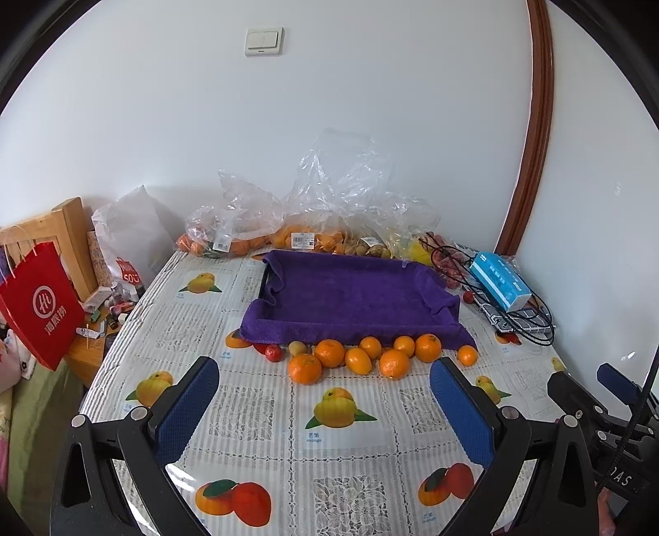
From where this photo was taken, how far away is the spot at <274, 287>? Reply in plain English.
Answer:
The distance from the camera to the spot at <274, 287> is 45.2cm.
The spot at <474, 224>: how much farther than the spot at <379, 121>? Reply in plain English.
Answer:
The spot at <474, 224> is farther from the camera than the spot at <379, 121> by 16.6cm.
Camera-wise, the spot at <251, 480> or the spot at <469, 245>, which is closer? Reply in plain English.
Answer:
Comparing the spot at <251, 480> and the spot at <469, 245>, the smaller distance from the camera belongs to the spot at <251, 480>.
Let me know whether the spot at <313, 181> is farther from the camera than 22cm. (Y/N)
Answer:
Y
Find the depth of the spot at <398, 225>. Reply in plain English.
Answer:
The spot at <398, 225> has a depth from the camera of 40.5cm.
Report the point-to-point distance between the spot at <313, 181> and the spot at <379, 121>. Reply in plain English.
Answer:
The Euclidean distance from the spot at <313, 181> to the spot at <379, 121> measures 27.9cm.
